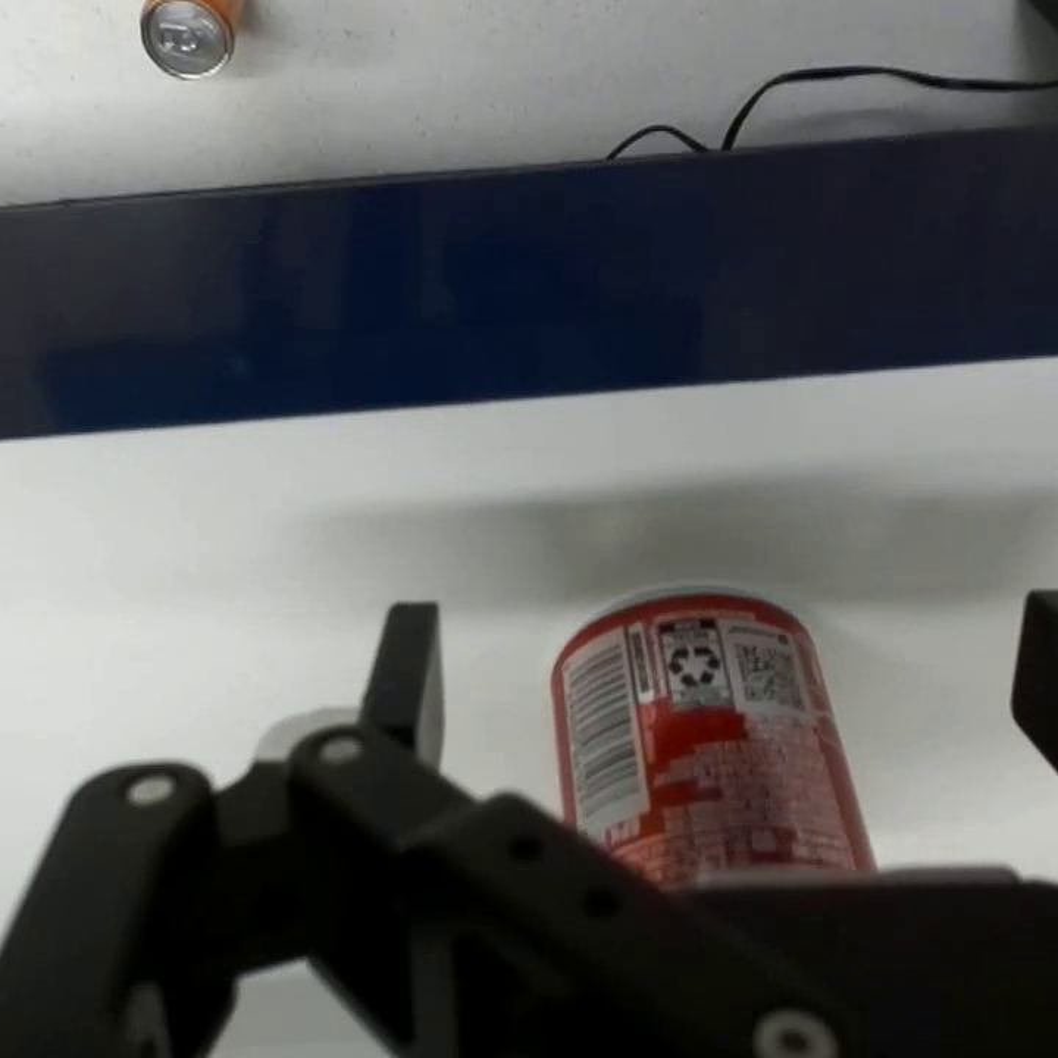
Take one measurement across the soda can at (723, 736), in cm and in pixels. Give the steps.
Actual size ≈ 5.4 cm
Edge pixels: (556, 751), (835, 726)
Size in pixels = √((835 - 556)² + (751 - 726)²) = 280 px
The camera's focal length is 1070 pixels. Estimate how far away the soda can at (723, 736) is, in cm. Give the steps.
Depth = focal length · actual size / size in pixels = 1070 · 5.4 / 280 = 20.6 cm
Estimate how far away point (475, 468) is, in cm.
19.0
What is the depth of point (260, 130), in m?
0.822
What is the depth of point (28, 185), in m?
0.845
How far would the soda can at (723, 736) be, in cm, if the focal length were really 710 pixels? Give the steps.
Depth = focal length · actual size / size in pixels = 710 · 5.4 / 280 = 13.7 cm
